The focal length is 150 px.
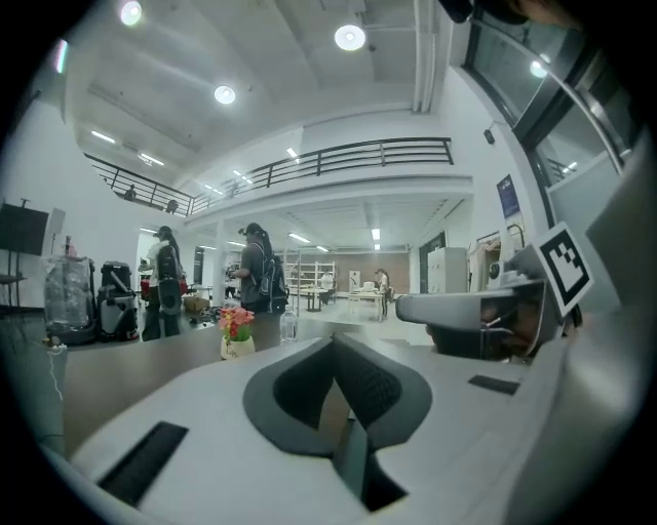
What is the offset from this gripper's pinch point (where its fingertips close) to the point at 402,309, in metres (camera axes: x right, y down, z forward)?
(0.061, -0.005, 0.028)

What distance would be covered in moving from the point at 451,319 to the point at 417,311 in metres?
0.032

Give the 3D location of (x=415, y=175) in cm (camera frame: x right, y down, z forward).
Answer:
(135.1, -134.2, 212.7)

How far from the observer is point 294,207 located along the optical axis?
298.4cm

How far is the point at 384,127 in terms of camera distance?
2.633m

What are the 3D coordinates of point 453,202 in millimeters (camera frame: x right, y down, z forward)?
(2446, -1142, 2526)

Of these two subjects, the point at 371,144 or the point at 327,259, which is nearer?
the point at 371,144

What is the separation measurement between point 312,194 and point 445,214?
2984mm

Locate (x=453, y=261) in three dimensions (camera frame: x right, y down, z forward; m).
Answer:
(2.163, 0.044, 2.328)

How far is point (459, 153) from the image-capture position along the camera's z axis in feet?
6.385

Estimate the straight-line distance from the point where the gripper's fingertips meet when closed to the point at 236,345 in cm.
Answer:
55.3

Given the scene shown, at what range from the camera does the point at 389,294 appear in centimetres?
450.0

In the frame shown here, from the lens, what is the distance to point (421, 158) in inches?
92.26

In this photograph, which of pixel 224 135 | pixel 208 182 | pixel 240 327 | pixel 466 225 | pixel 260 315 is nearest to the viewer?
pixel 240 327

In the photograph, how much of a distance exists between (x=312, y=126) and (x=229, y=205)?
2900 mm

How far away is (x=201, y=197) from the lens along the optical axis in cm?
426.7

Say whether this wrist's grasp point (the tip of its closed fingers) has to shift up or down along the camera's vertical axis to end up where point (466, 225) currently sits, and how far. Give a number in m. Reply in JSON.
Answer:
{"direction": "up", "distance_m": 0.672}

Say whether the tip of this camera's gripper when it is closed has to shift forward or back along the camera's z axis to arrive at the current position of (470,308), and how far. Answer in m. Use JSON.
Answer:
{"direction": "back", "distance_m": 0.023}

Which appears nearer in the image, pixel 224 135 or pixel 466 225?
pixel 466 225

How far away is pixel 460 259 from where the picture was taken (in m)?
2.274

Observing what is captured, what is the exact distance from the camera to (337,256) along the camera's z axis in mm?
5786

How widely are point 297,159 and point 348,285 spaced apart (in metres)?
4.267

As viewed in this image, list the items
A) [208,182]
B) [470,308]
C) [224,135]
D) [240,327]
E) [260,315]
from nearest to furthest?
1. [470,308]
2. [240,327]
3. [260,315]
4. [224,135]
5. [208,182]

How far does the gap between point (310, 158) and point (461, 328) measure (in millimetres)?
3794

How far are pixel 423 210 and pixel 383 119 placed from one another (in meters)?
2.331

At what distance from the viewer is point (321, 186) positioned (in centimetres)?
264.9
